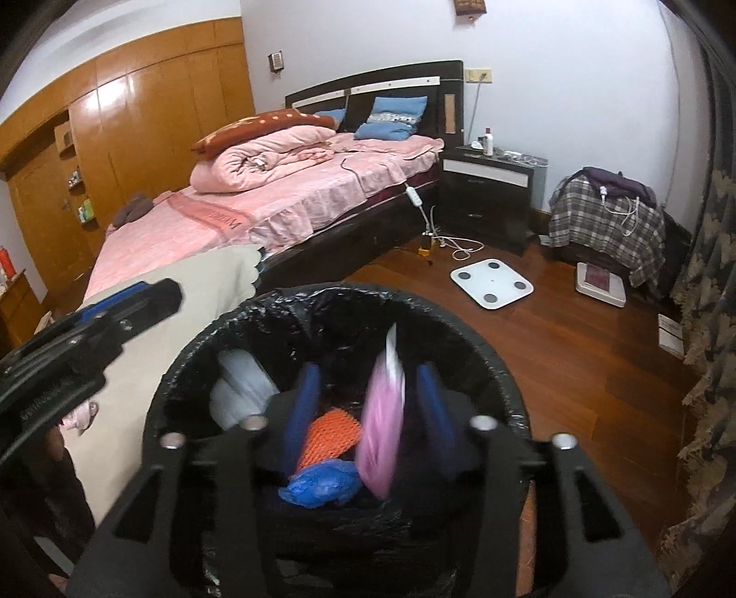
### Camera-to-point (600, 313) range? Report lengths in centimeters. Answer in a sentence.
Judging by eye, point (600, 313) is 87.8 centimeters from the camera.

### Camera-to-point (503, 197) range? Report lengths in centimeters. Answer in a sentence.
Judging by eye, point (503, 197) is 115.1 centimeters from the camera.

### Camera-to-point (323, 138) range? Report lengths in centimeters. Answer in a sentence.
Judging by eye, point (323, 138) is 128.8 centimeters from the camera.

